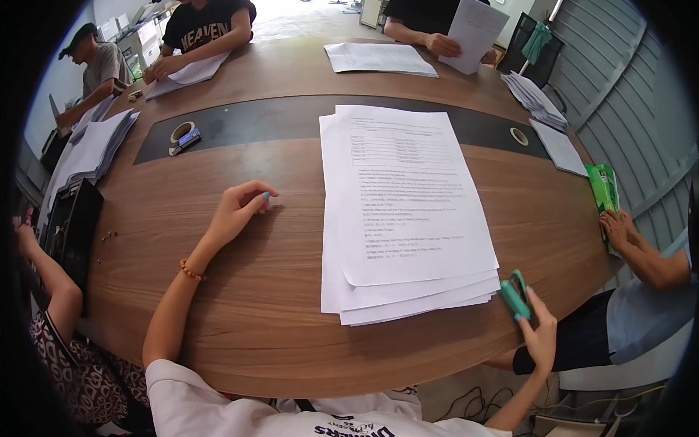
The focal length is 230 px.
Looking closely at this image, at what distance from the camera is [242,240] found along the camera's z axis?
31.6 cm

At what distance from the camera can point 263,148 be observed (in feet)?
1.259

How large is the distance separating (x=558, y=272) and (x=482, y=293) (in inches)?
10.24

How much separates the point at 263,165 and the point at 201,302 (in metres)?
0.248

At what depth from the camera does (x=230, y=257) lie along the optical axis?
0.997 feet

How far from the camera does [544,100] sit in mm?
587

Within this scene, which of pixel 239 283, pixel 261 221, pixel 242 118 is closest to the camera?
pixel 239 283

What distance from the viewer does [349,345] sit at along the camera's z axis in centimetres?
26.3

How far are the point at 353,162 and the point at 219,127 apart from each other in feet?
1.084

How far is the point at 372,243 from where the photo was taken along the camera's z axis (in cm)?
26.3

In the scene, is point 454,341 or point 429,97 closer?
point 454,341

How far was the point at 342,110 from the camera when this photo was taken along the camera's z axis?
35.6 cm

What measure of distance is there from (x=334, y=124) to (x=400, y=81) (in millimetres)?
339

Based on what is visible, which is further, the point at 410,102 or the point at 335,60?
the point at 335,60

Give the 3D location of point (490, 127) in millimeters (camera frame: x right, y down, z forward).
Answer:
(382, -251, 495)

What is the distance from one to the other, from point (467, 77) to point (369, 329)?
871 millimetres

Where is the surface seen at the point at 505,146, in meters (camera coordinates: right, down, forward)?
(0.410, -0.193, 0.476)

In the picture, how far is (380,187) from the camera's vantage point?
29.9cm

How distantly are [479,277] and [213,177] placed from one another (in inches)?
17.68

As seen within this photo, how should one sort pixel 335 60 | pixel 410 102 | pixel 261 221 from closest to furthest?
1. pixel 261 221
2. pixel 410 102
3. pixel 335 60

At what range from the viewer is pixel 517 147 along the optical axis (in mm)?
482

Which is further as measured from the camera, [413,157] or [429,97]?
[429,97]

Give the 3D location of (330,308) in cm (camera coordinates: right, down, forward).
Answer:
(-2.0, 9.5, 22.7)
